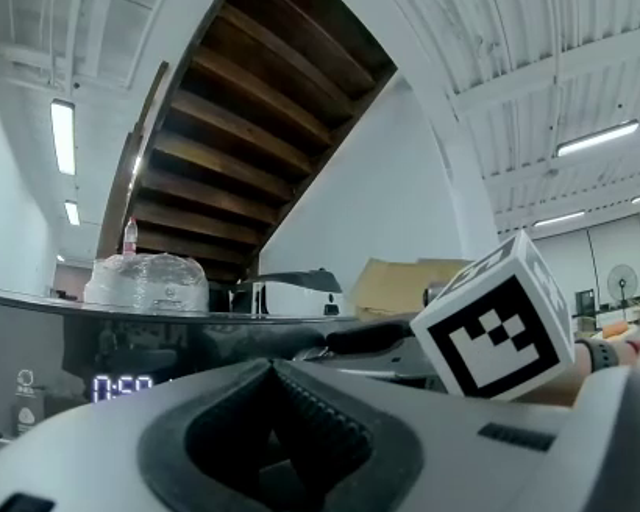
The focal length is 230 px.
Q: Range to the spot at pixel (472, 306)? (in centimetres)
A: Close to 10.9cm.
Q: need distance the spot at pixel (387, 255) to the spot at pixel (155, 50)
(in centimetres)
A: Around 197.5cm, point to point.
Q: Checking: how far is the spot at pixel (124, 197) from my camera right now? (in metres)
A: About 1.331m.
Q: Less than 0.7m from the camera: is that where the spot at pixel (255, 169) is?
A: No.
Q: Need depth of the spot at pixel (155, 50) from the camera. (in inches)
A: I'd estimate 36.5in.
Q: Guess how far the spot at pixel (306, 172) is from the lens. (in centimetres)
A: Maybe 182.9cm.
